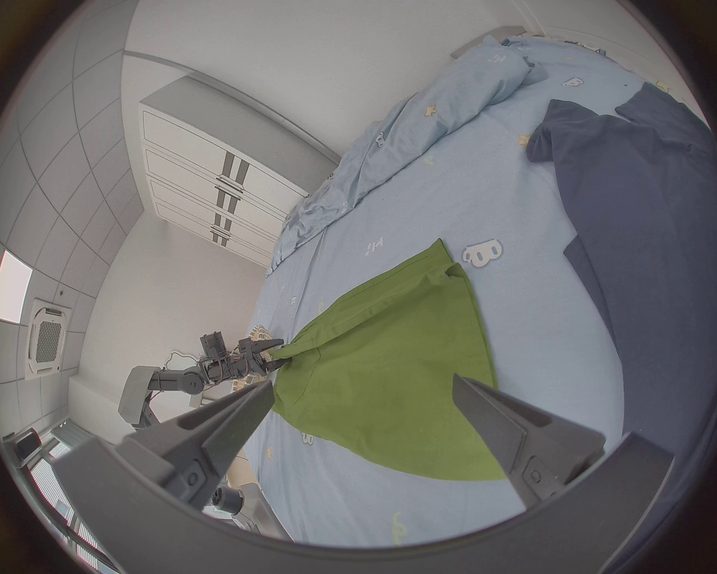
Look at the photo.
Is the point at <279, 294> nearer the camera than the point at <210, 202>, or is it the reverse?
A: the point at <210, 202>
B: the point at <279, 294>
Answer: B
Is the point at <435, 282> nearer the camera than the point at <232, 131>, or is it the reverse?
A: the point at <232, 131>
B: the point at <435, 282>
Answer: B
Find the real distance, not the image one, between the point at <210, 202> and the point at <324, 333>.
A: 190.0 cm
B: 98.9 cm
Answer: A
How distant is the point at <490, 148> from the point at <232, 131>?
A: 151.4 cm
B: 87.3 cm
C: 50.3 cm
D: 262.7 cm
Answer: A
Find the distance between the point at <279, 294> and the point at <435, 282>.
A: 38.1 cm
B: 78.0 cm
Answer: B
